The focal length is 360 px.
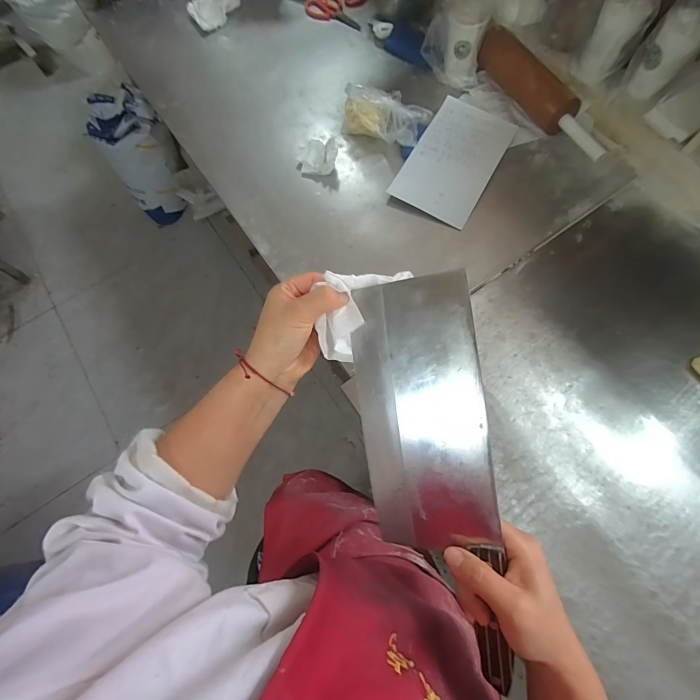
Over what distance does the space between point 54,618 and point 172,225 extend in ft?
5.052

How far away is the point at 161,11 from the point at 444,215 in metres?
0.877

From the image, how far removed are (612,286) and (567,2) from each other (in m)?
0.526

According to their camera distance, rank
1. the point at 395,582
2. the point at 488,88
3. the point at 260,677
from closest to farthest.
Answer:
1. the point at 260,677
2. the point at 395,582
3. the point at 488,88

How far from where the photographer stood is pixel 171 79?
2.742ft

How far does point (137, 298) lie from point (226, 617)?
144.7 cm

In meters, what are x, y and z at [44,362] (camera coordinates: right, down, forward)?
(-1.094, 0.044, 1.303)

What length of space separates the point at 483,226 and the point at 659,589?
0.645 m

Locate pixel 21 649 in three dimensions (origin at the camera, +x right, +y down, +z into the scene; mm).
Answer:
(-164, 150, 182)

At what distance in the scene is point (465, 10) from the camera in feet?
2.264

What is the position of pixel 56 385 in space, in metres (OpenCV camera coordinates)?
(-1.039, 0.127, 1.291)

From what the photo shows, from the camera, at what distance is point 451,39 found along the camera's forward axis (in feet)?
2.451

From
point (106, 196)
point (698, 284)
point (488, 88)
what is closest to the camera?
point (698, 284)

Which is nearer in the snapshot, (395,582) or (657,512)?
(395,582)

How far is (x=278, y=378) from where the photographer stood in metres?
0.314

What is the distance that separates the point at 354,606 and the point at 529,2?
1.082m

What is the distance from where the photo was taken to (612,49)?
0.656 meters

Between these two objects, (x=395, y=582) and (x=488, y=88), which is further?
(x=488, y=88)

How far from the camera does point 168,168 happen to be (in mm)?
1344

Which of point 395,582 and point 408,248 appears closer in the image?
point 395,582

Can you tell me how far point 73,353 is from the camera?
1330 mm

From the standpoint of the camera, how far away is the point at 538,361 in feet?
2.137

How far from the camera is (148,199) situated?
1400mm
